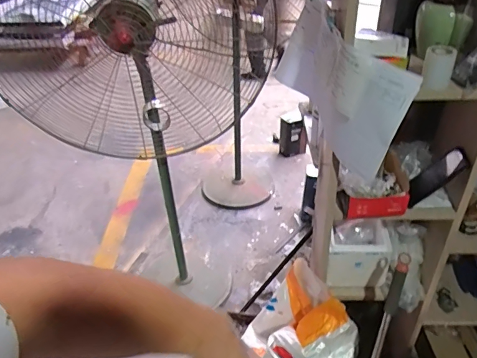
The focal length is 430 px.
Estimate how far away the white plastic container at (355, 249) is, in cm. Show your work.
Edges: (359, 219), (359, 287)
Physical size ~ 18.9 cm
Size in the image = 287 - 219 = 68 px
Depth = focal length * physical size / size in the image = 430 * 18.9 / 68 = 119.5 cm
